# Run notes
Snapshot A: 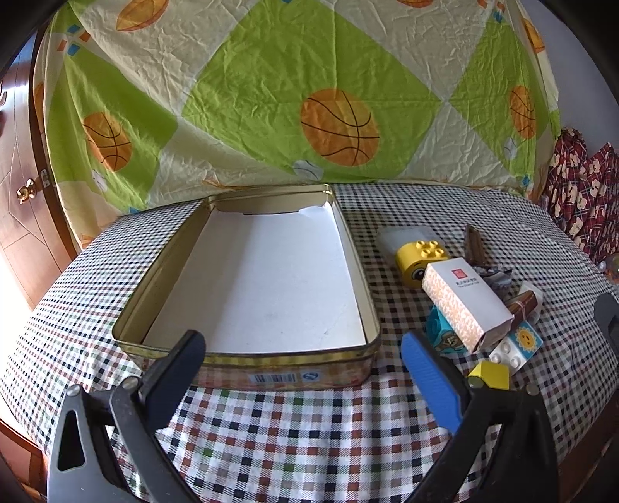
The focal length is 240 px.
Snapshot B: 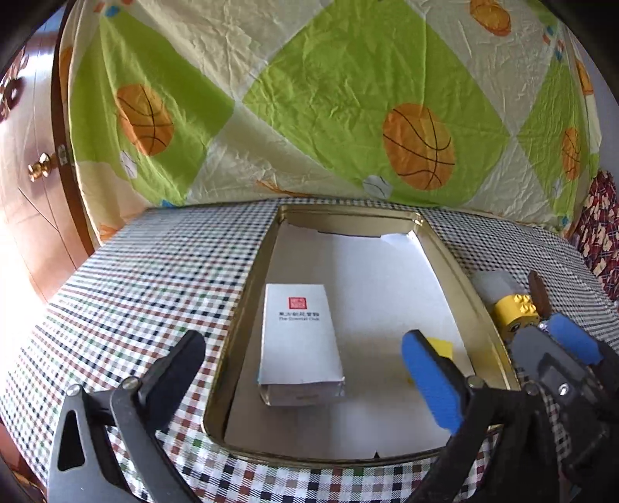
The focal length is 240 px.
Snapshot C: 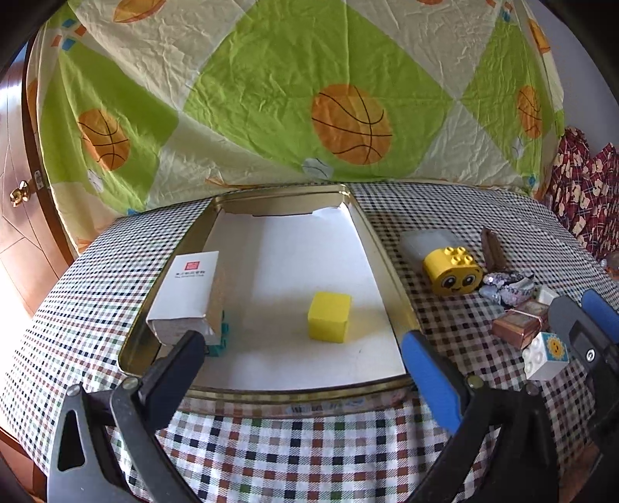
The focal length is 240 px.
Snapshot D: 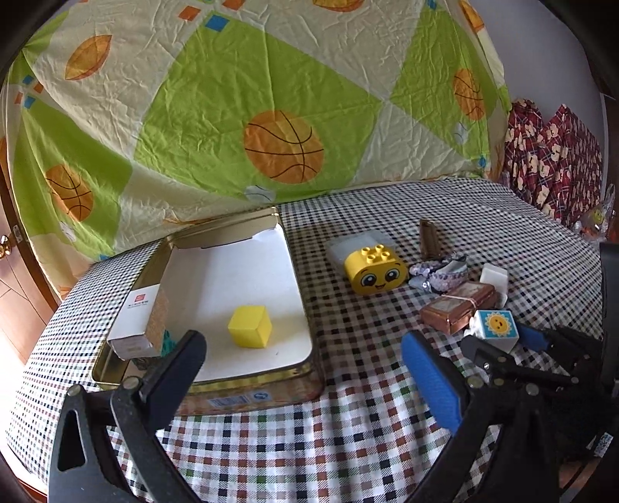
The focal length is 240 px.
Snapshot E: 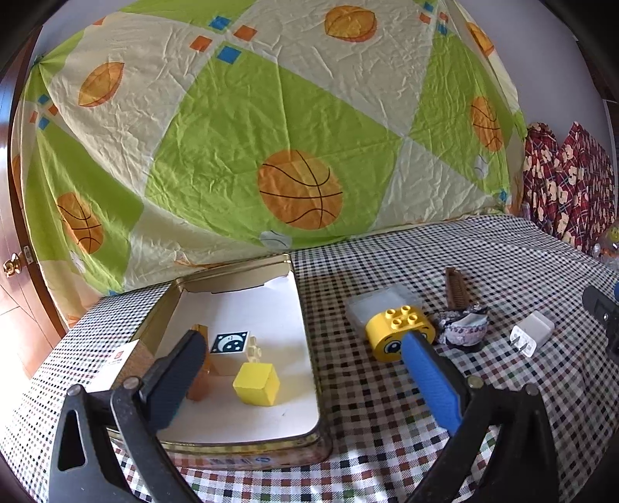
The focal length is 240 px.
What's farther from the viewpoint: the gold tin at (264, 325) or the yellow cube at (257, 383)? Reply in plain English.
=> Ranking the gold tin at (264, 325) and the yellow cube at (257, 383) by depth, the farther comes out as the gold tin.
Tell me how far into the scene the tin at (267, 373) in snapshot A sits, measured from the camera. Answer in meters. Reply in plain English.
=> The estimated depth of the tin at (267, 373) in snapshot A from the camera is 0.133 meters.
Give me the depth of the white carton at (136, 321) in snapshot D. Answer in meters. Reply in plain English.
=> The distance between the camera and the white carton at (136, 321) in snapshot D comes out to 0.157 meters.
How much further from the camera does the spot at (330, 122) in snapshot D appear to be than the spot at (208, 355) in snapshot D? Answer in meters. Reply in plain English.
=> The extra depth of the spot at (330, 122) in snapshot D over the spot at (208, 355) in snapshot D is 0.217 meters.
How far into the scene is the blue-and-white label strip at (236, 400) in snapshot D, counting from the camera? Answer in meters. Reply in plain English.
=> Looking through the camera, the blue-and-white label strip at (236, 400) in snapshot D is about 0.140 meters away.
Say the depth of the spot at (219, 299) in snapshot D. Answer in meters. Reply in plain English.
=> The camera is separated from the spot at (219, 299) in snapshot D by 0.265 meters.
